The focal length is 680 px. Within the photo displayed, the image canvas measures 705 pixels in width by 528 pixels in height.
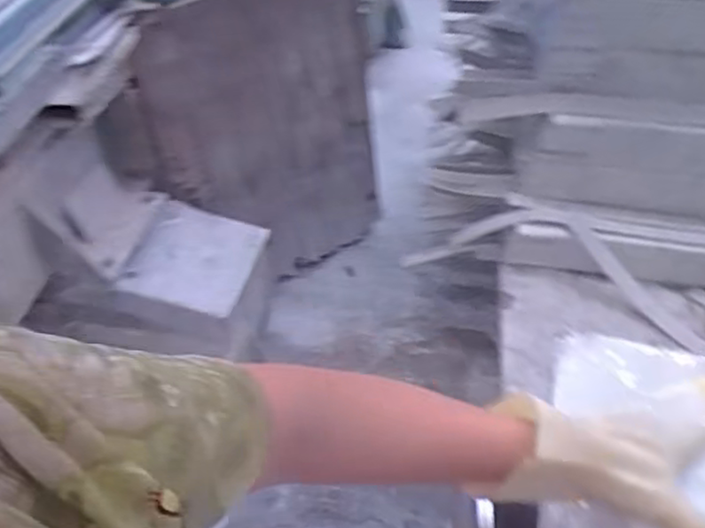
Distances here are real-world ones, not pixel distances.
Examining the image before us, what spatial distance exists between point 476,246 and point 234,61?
2.160 ft

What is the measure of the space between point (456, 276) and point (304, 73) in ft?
2.132

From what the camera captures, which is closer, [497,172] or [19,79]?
[19,79]

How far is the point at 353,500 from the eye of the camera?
1394mm

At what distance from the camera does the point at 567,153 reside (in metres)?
1.443

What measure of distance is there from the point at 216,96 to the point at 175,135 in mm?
122

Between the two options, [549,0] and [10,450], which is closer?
[10,450]

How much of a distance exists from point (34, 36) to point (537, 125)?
100.1cm

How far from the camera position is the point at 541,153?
1.452m

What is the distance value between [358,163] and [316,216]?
182mm

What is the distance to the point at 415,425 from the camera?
41.3 centimetres

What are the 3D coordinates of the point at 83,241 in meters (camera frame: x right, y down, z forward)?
(-0.521, -0.044, 1.325)

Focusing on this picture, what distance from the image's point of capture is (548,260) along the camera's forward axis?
4.813 ft

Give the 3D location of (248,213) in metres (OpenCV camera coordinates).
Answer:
(-0.250, -0.121, 1.647)

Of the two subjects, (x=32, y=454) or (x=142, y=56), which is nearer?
(x=32, y=454)

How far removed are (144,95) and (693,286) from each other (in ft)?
3.946

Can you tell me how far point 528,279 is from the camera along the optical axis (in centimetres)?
145.9

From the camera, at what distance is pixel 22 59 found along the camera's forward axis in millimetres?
1172

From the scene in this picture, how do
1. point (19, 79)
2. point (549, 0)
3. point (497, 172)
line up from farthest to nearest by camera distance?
point (497, 172) → point (549, 0) → point (19, 79)

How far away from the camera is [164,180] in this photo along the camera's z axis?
1.497 meters

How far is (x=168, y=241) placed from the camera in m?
1.390

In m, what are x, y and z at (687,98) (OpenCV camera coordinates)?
(0.672, -0.331, 1.370)

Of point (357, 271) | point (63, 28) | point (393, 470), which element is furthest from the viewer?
point (357, 271)
